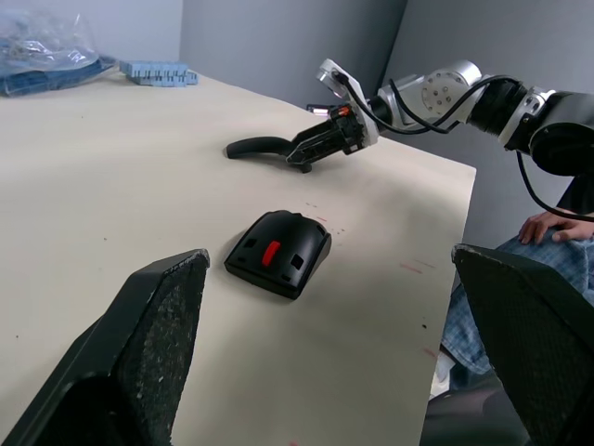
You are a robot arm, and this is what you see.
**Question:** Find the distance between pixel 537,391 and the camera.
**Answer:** Somewhere near 6.9 centimeters.

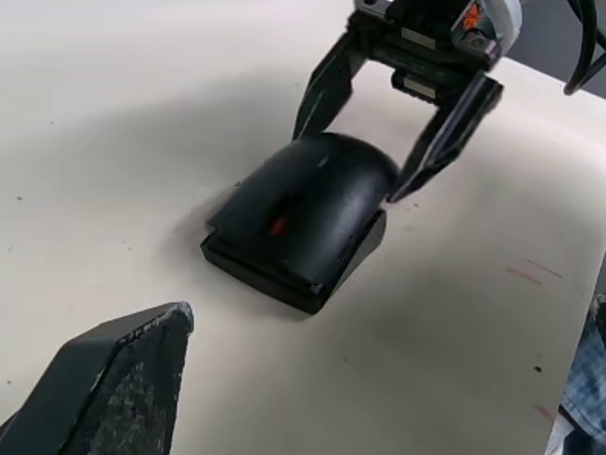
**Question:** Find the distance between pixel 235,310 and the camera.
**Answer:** Somewhere near 23.6 centimeters.

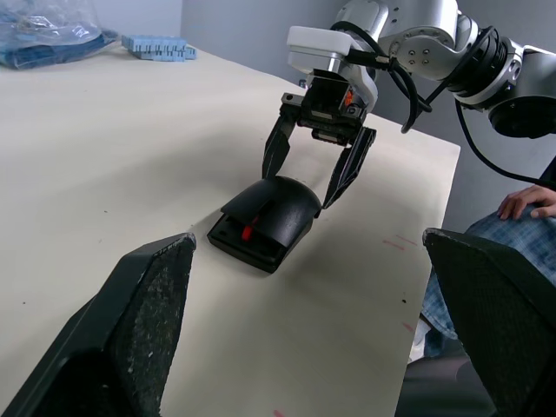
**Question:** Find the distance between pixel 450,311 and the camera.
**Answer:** Somewhere near 8.9 centimeters.

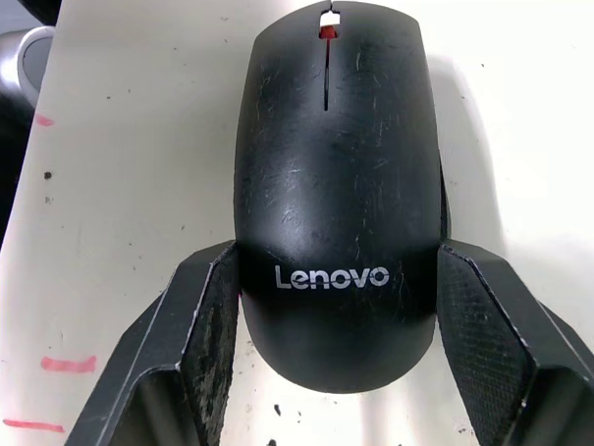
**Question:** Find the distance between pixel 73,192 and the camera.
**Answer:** Somewhere near 14.5 centimeters.

